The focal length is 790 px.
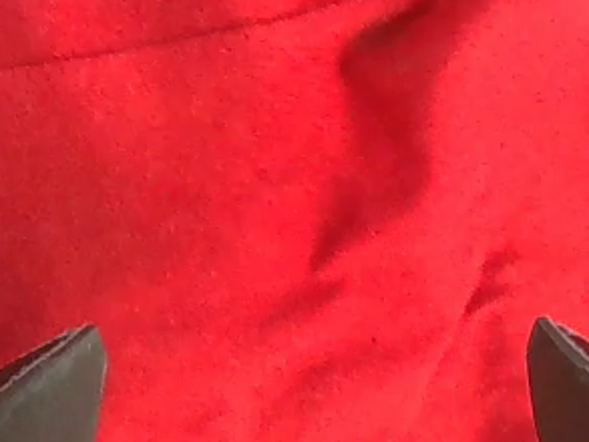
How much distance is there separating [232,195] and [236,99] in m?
0.022

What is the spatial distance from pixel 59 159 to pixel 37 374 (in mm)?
54

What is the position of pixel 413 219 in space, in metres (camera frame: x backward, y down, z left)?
(-0.215, 0.000, -0.033)

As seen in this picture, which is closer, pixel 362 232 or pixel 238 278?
pixel 238 278

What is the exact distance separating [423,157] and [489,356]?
0.078 meters

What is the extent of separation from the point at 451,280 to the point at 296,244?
0.195ft

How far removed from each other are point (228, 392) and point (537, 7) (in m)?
0.133

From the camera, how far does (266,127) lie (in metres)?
0.189

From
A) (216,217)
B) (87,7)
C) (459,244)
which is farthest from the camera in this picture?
(459,244)

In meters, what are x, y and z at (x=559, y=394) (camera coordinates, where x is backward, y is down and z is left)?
(-0.125, 0.028, -0.043)

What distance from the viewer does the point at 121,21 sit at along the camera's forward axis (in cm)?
16.5

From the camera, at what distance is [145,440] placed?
0.566ft

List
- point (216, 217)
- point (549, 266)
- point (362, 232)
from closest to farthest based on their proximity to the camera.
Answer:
point (216, 217) → point (362, 232) → point (549, 266)

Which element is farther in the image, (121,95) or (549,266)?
(549,266)

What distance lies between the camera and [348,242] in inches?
8.11

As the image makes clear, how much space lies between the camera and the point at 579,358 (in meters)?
0.118

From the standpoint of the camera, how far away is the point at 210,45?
178mm

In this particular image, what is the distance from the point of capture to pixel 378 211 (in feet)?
0.689

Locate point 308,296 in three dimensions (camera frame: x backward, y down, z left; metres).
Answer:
(-0.200, 0.019, -0.004)

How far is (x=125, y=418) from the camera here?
0.555 ft

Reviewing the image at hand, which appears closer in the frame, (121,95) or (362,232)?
(121,95)

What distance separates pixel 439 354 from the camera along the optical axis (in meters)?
0.234
